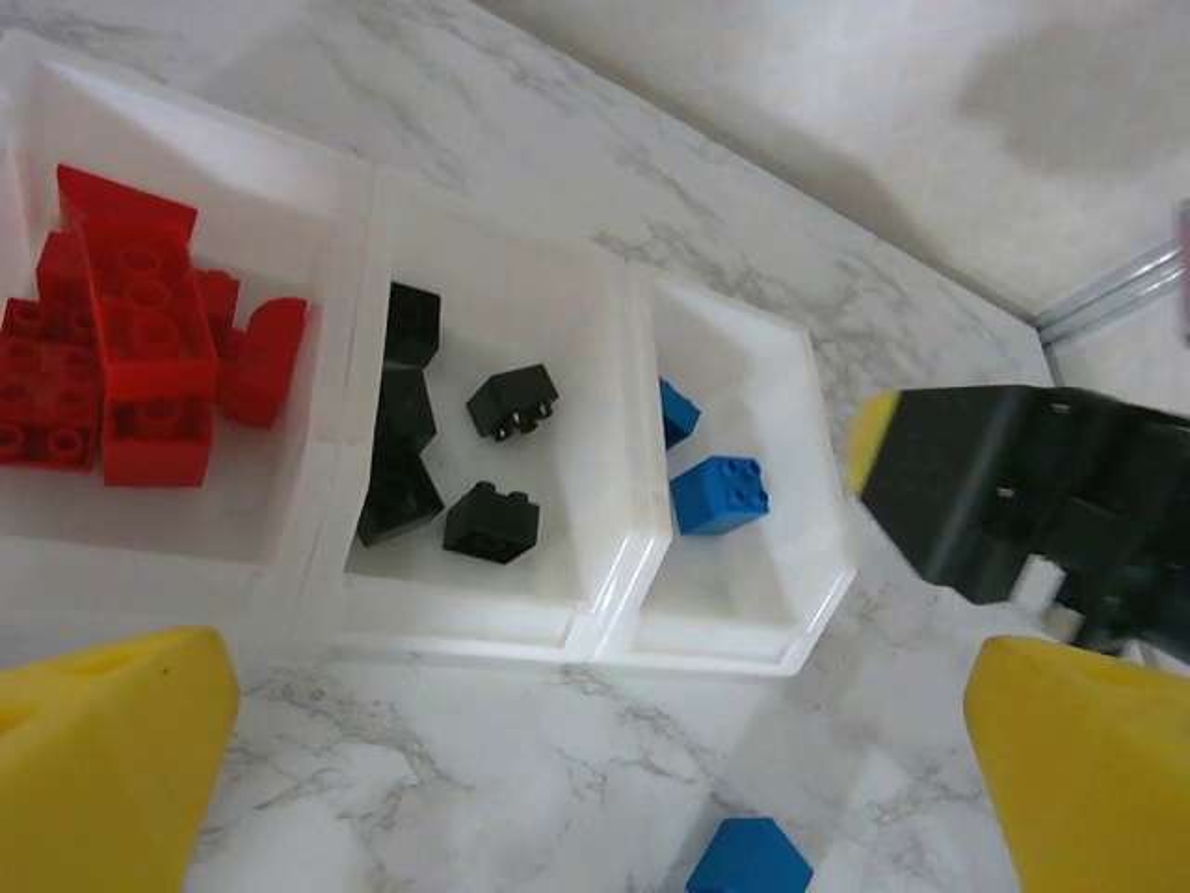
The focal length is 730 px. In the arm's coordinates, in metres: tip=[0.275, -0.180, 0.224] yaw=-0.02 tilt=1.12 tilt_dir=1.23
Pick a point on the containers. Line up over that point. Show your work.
Containers: pixel (646, 449)
Spot straight below the gripper: (272, 777)
Offset right in the picture ≈ 0.107 m
Offset up in the picture ≈ 0.126 m
Picture right, in the arm's axes = (cos(yaw), sin(yaw)) = (cos(-0.02), sin(-0.02)) = (1.000, -0.020)
Picture up, in the arm's axes = (-sin(yaw), cos(yaw)) = (0.020, 1.000)
Move = offset right · picture right + offset up · picture up = 0.107 · (1.000, -0.020) + 0.126 · (0.020, 1.000) = (0.110, 0.124) m
New position = tip + move = (0.275, -0.180) + (0.110, 0.124) = (0.385, -0.056) m
Distance to move = √(0.110² + 0.124²) = 0.166 m
Already lined up (within 0.02 m)? 0.166 ≥ 0.02, so no
